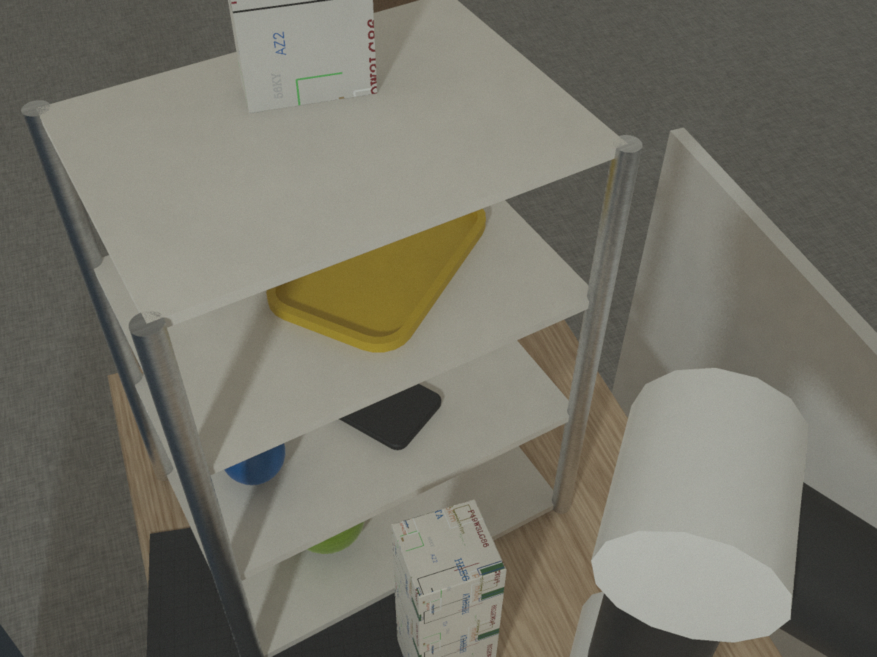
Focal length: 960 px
Depth-wise, of the surface at column 232, row 46 and the box @ column 447, row 584, the nearer is the box @ column 447, row 584.
Between the surface at column 587, row 95 and the surface at column 386, row 523, the greater distance from the camera belongs to the surface at column 587, row 95.
Along the camera's viewing axis, the surface at column 468, row 631 is 31 inches out.
The real-world distance between the box @ column 447, row 584 and the surface at column 460, row 257 is approximately 11 inches.
In the comparison between the surface at column 667, row 184 and the surface at column 509, row 469, the closer to the camera is the surface at column 509, row 469.
